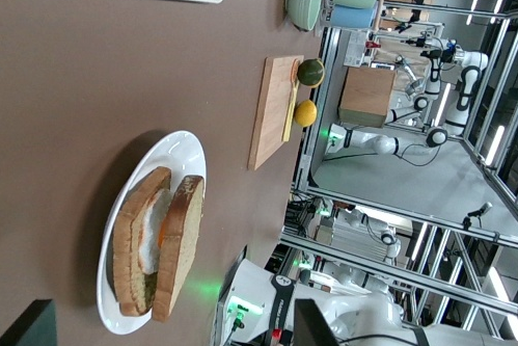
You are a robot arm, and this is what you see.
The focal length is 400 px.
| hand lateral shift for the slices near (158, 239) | left: 3 cm |
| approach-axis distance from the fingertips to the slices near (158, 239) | 24 cm |
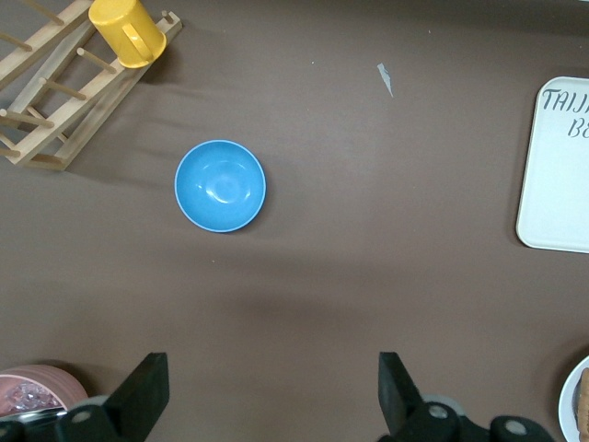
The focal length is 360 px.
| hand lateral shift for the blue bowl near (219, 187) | left: 11 cm |
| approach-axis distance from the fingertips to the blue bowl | 40 cm |
